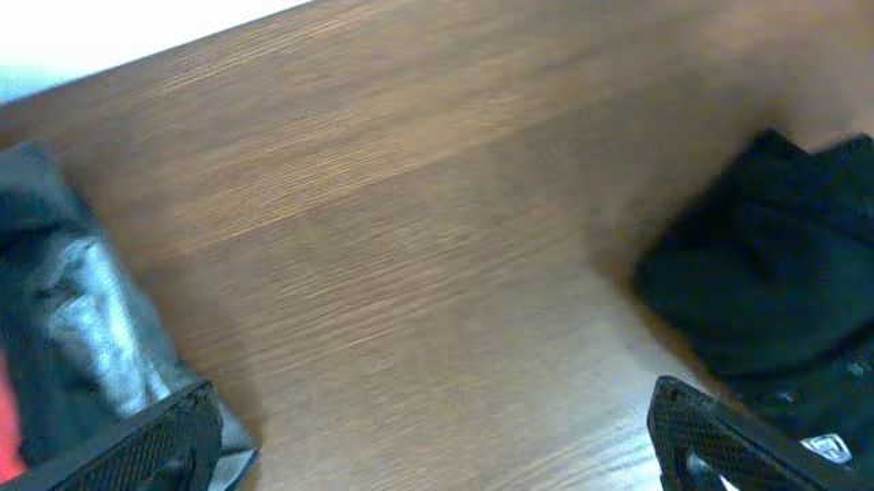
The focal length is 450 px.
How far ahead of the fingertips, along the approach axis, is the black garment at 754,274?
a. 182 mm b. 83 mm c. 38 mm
a
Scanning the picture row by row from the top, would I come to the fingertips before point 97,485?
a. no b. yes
b
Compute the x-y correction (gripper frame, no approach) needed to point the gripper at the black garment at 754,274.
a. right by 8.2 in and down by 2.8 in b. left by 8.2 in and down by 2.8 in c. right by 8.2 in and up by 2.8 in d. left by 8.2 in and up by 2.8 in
a
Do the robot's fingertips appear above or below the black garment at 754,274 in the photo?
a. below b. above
a
